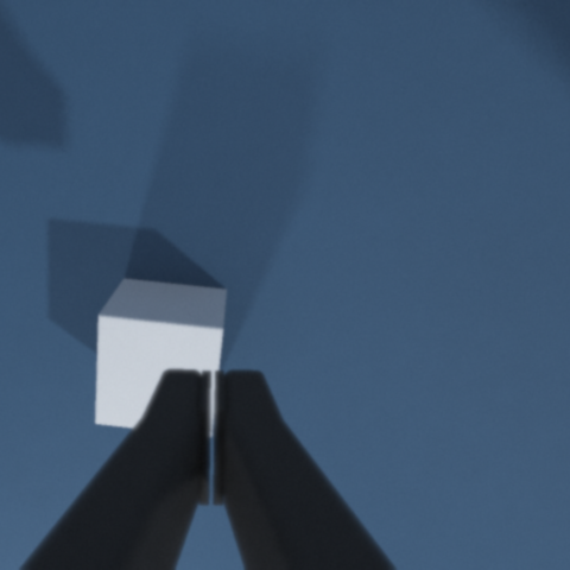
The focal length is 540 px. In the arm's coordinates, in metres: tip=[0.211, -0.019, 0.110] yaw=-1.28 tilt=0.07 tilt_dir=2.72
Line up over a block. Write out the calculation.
Block: pixel (153, 343)
Going straight down, the gripper lands at: (226, 278)
Offset right in the image ≈ -0.022 m
Offset up in the image ≈ -0.010 m
Image right, in the arm's axes = (cos(yaw), sin(yaw)) = (cos(-1.28), sin(-1.28)) = (0.287, -0.958)
Image up, in the arm's axes = (-sin(yaw), cos(yaw)) = (0.958, 0.287)
Move = offset right × image right + offset up × image up = -0.022 × (0.287, -0.958) + (-0.010) × (0.958, 0.287) = (-0.016, 0.018) m
New position = tip + move = (0.211, -0.019) + (-0.016, 0.018) = (0.195, -0.001) m
Distance to move = √((-0.016)² + 0.018²) = 0.024 m
Already lined up (within 0.02 m)? 0.024 ≥ 0.02, so no
